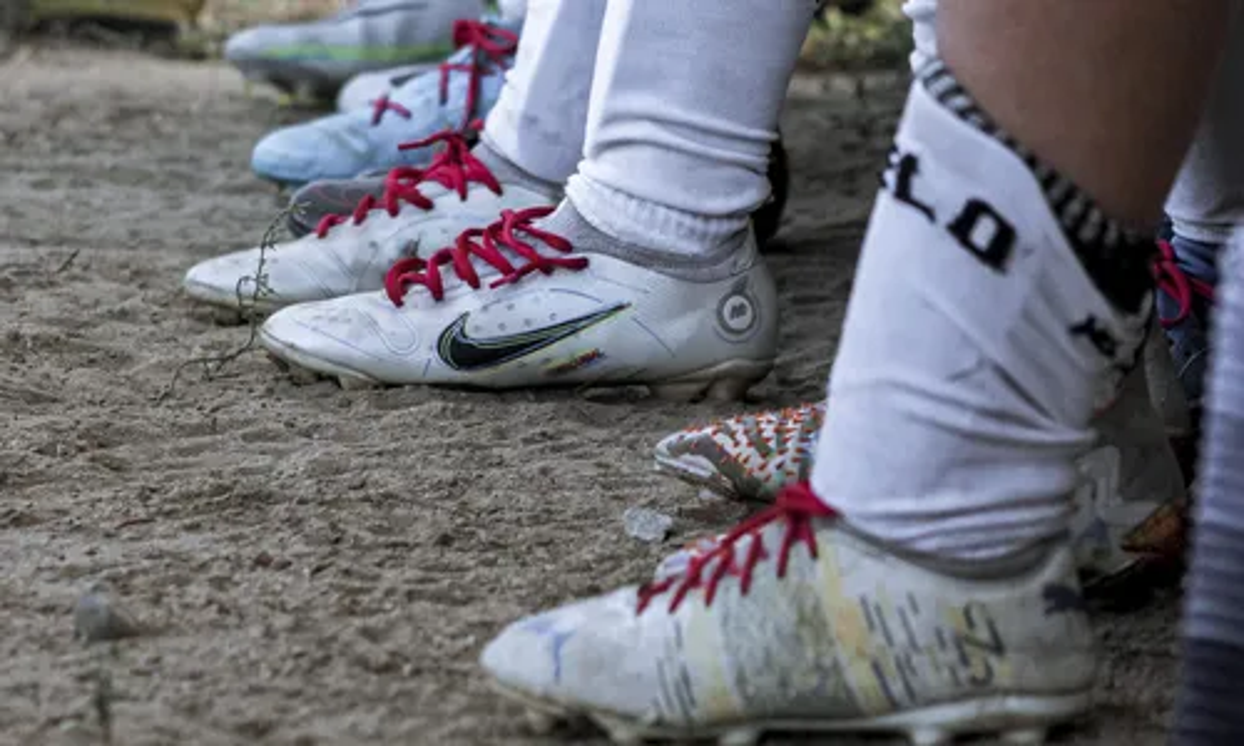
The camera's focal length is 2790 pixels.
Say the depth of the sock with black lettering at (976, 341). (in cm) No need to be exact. 112 centimetres
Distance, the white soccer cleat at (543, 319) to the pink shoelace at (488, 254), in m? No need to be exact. 0.05 metres
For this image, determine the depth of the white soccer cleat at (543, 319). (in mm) 1535 millimetres
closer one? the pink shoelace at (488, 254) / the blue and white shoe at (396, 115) the pink shoelace
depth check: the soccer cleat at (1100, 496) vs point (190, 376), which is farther point (190, 376)
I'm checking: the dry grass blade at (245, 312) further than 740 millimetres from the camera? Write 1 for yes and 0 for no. 1
